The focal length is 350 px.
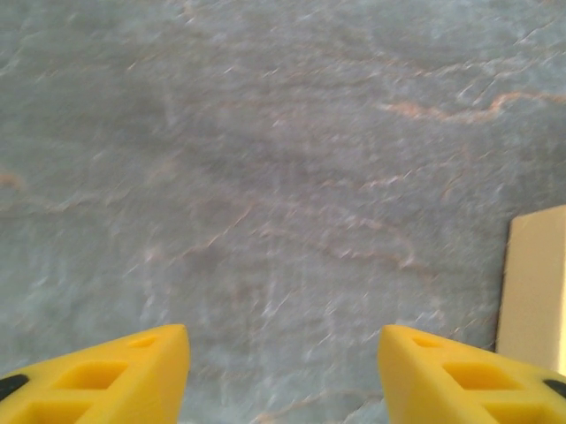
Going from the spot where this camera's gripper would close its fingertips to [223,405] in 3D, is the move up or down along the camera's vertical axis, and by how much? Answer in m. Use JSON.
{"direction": "down", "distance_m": 0.065}

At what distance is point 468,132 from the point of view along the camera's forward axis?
0.802 feet

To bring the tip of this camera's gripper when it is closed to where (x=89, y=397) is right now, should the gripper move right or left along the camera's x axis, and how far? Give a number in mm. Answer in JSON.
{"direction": "left", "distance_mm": 33}

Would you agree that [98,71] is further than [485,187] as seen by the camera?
No

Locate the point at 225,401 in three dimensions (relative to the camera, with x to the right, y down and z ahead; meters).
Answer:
(-0.027, 0.098, 0.179)

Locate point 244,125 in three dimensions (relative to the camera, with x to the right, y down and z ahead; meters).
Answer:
(-0.020, -0.051, 0.204)

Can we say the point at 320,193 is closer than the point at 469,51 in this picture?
Yes

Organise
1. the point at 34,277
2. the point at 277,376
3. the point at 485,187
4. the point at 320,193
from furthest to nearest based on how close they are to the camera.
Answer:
1. the point at 485,187
2. the point at 320,193
3. the point at 277,376
4. the point at 34,277

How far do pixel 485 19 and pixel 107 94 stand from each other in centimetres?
27.7

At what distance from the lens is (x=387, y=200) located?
220 millimetres

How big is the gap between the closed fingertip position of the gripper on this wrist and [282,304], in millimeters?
102

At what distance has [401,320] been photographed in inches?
8.27

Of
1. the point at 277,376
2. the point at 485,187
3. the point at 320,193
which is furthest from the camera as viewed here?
the point at 485,187

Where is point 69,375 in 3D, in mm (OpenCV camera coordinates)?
(-41, 32, 67)

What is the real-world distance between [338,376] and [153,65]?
20.5 cm

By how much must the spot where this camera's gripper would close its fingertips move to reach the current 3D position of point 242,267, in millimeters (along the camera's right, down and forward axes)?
(-21, -5, 98)

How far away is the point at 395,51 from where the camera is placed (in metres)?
0.240

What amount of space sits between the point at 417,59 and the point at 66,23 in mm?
221

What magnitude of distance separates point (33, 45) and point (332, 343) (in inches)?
9.02

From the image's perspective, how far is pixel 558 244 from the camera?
201mm

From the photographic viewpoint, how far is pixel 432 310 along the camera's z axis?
0.709 ft

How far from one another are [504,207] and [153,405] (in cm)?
25.6

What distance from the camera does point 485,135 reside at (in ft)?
0.814

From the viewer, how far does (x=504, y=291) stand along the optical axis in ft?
0.745

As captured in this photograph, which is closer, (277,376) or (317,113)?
(277,376)

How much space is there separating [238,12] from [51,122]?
126 millimetres

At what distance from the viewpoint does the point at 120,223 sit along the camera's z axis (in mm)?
180
